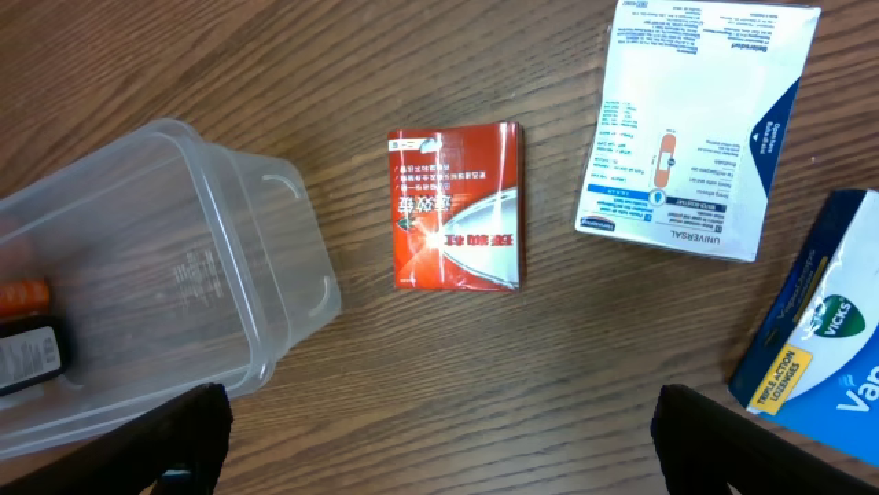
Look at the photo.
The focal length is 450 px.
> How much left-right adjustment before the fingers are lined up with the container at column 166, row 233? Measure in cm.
20.3 cm to the left
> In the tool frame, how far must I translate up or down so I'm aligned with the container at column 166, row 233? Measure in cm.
5.8 cm down
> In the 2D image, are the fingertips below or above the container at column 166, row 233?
below
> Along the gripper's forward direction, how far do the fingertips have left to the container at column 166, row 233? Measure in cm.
23.2 cm
